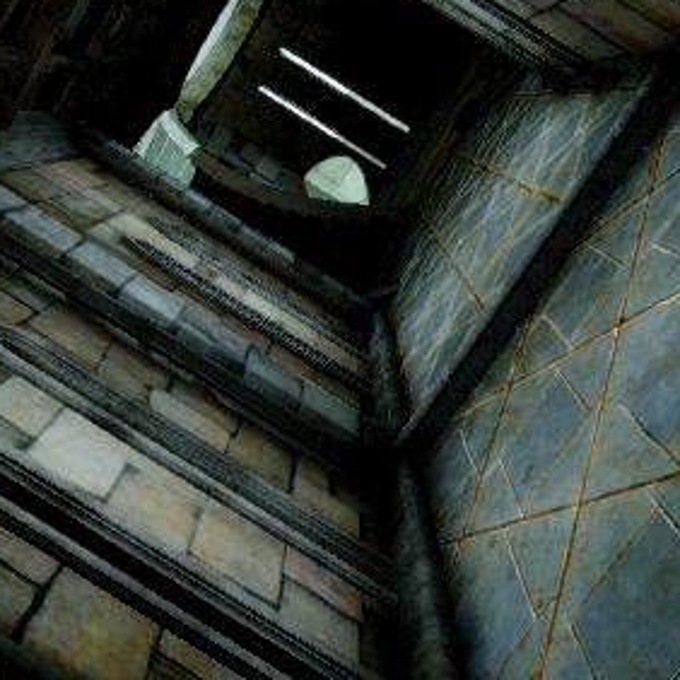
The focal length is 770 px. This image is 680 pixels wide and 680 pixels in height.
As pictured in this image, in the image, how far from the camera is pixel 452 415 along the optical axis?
5.21m

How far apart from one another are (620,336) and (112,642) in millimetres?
2529

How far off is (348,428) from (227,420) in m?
0.89

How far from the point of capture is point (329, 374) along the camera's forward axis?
21.6ft

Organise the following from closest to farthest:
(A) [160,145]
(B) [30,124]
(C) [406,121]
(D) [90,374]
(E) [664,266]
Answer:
(E) [664,266]
(D) [90,374]
(B) [30,124]
(A) [160,145]
(C) [406,121]

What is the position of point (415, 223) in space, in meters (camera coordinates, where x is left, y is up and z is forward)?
(-0.99, 1.64, 10.36)

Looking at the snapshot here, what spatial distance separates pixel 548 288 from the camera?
4874mm

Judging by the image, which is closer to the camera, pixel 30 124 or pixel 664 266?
pixel 664 266

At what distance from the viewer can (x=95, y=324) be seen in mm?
4710

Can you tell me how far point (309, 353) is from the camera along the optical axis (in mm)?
6797

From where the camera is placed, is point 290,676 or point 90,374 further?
point 90,374

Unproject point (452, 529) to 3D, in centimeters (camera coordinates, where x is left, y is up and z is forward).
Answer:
(-57, -94, 432)

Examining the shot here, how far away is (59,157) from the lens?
7.34 m

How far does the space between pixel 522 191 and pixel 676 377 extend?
365cm

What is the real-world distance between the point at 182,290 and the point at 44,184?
62.7 inches

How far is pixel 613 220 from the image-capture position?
4.52 metres

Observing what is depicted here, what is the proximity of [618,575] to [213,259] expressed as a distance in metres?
5.37

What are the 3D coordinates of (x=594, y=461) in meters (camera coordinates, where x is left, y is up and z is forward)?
(-1.04, -0.47, 3.41)

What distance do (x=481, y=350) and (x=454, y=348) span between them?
80 centimetres

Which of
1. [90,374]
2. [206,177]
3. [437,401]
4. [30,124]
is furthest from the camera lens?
[206,177]

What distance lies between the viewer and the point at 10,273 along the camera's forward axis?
458 cm

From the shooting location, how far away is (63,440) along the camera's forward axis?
353cm

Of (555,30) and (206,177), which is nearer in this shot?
(555,30)
